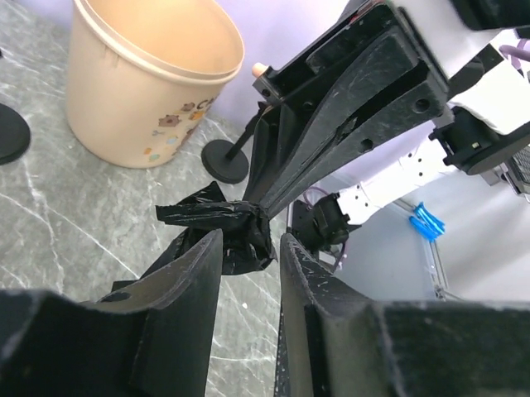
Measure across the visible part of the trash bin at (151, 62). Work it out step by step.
Actual size ~ 23.6 cm
Edges: (67, 83), (225, 83)
Apparent size = 225 - 67 = 158 px
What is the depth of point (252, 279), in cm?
59.4
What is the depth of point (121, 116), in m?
0.455
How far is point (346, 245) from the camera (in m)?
0.789
